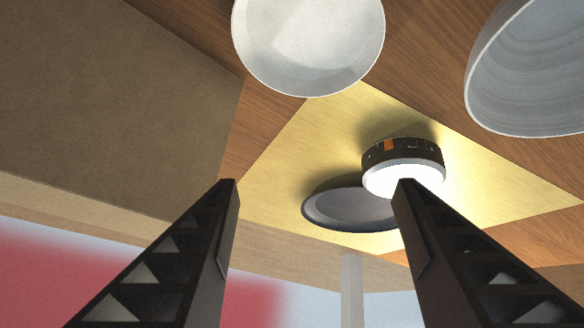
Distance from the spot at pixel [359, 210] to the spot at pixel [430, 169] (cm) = 18
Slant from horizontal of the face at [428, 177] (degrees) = 0
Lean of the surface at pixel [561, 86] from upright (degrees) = 32
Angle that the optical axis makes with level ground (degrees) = 32
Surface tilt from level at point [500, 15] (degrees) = 74
